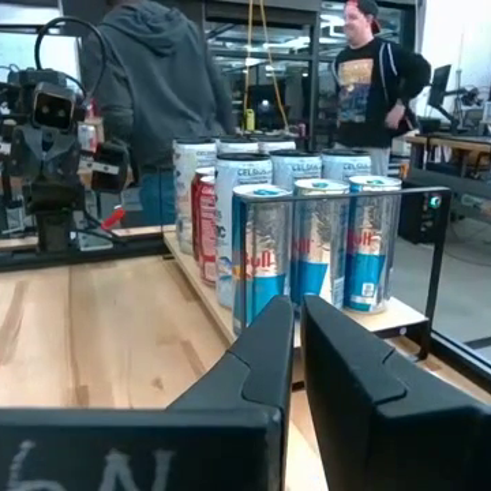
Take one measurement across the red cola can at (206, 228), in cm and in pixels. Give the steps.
Physical size ≈ 12.1 cm
Endpoints: (206, 176), (206, 283)
Size in pixels = 283 - 176 = 107 px
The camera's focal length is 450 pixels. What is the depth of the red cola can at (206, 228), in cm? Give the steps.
Distance from the camera = focal length * physical size / size in pixels = 450 * 12.1 / 107 = 50.9 cm
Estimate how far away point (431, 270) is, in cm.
44.4
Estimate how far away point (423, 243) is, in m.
3.596
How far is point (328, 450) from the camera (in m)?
0.081
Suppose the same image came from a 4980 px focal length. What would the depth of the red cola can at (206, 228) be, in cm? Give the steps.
Distance from the camera = focal length * physical size / size in pixels = 4980 * 12.1 / 107 = 563.2 cm
